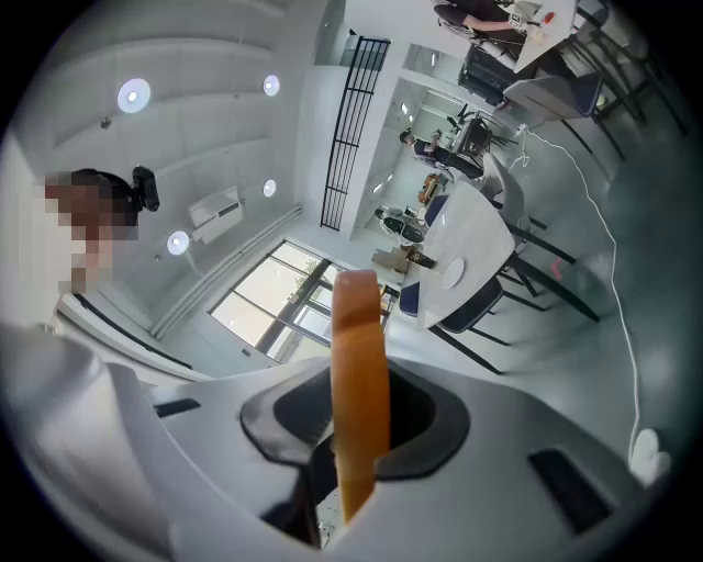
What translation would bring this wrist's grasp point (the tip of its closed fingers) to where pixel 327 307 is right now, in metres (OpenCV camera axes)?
(-0.807, 0.848, 4.627)

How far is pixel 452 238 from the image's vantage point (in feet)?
3.03

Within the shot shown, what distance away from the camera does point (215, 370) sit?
8.866 feet

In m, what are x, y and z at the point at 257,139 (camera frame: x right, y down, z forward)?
(-2.817, -3.937, 3.525)

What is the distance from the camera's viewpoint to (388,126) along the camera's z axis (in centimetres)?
374.1

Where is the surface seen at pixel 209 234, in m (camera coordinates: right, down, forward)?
(-3.793, -1.106, 3.398)

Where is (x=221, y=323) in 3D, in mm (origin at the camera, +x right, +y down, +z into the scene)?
(-3402, 1173, 3441)

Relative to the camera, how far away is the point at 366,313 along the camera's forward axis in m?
0.08

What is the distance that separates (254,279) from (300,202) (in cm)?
348.4

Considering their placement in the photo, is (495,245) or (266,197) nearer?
(495,245)

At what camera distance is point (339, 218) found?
6109mm

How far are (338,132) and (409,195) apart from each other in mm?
3704

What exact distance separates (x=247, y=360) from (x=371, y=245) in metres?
5.43

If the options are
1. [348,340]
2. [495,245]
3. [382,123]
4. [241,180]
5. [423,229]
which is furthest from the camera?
[241,180]

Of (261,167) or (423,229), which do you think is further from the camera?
(261,167)

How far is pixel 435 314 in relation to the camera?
747 mm

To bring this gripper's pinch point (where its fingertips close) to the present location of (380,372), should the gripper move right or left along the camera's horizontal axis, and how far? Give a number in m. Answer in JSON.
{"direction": "right", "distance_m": 0.019}

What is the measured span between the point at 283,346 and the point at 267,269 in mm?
2564

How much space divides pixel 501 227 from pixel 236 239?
19.245 feet

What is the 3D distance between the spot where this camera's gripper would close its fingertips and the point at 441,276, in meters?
0.91

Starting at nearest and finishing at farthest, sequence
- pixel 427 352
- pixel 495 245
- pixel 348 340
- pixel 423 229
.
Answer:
pixel 348 340
pixel 495 245
pixel 427 352
pixel 423 229

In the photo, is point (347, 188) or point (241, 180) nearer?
point (241, 180)

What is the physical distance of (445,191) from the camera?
5228 millimetres

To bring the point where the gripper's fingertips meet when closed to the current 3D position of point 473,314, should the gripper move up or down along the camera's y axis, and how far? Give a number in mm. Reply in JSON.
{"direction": "down", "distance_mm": 182}

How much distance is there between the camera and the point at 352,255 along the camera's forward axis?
582.3 centimetres

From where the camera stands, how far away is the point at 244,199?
428.2 centimetres

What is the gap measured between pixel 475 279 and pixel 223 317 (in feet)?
17.25
